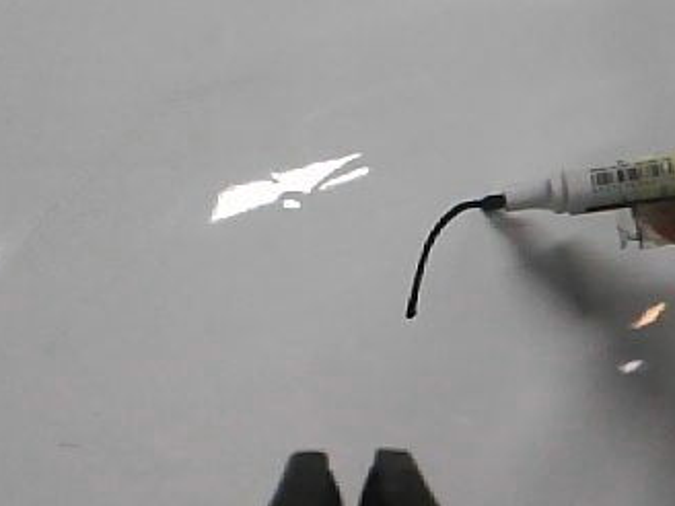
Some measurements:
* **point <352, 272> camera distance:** 272 millimetres
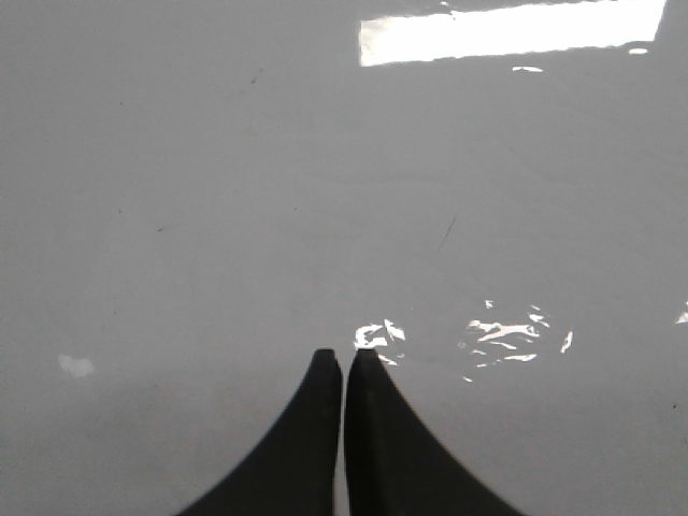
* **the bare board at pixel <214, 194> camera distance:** 220 millimetres
